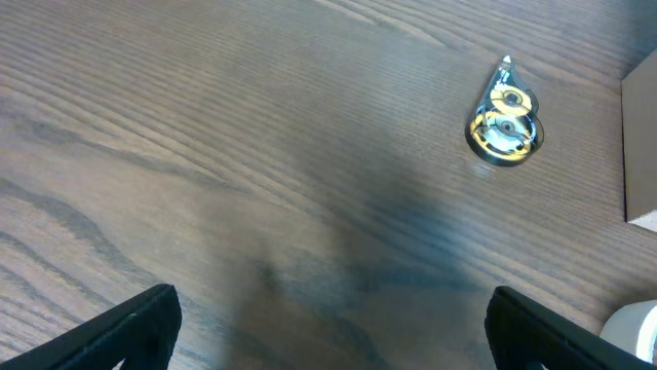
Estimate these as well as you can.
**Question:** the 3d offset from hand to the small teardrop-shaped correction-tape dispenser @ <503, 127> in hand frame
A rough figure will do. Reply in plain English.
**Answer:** The hand-frame displacement from the fingertips to the small teardrop-shaped correction-tape dispenser @ <503, 127> is 114 mm right, 10 mm up and 142 mm forward.

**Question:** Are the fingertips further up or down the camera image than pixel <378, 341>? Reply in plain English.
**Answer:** In the camera image, the fingertips appear further up.

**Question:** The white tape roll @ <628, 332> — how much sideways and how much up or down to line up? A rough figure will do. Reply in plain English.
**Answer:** You point straight at the white tape roll @ <628, 332> after moving 140 mm right and 57 mm down.

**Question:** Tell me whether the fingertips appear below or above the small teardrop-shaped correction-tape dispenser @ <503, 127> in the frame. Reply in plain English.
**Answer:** The fingertips appear below the small teardrop-shaped correction-tape dispenser @ <503, 127> in the frame.

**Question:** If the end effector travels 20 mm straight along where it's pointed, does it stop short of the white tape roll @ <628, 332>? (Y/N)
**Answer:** Y.

